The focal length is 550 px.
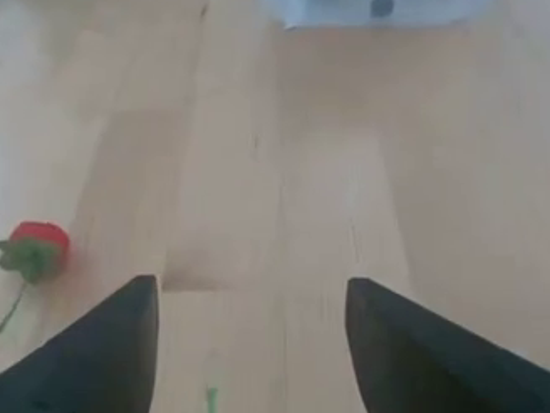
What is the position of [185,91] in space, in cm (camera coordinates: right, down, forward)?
(-5.3, -6.7, 31.6)

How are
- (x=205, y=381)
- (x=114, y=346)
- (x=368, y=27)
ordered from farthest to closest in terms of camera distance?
(x=368, y=27), (x=205, y=381), (x=114, y=346)

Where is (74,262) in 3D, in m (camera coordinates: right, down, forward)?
(-0.084, 0.023, 0.218)

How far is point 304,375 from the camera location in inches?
7.15

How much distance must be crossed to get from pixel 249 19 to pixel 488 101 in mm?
172

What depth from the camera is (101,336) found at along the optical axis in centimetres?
7.3

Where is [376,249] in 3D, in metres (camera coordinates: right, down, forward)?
(0.040, 0.017, 0.224)

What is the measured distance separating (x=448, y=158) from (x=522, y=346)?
0.102 metres

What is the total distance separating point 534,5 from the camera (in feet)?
1.276

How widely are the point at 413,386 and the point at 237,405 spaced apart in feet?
0.338

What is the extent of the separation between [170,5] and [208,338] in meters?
0.297

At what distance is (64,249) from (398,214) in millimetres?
142

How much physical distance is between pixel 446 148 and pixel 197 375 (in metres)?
0.165

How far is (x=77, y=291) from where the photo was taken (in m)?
0.207

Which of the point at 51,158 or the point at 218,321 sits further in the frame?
the point at 51,158

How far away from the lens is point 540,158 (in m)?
0.266

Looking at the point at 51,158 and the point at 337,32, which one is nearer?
the point at 51,158

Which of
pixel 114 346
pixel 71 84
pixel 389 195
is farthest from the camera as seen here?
pixel 71 84

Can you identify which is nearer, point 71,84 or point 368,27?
point 71,84

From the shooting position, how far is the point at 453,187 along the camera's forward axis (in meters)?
0.252

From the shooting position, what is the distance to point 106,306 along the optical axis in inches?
3.34

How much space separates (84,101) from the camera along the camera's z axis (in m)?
0.311

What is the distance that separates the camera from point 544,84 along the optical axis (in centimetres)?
31.3
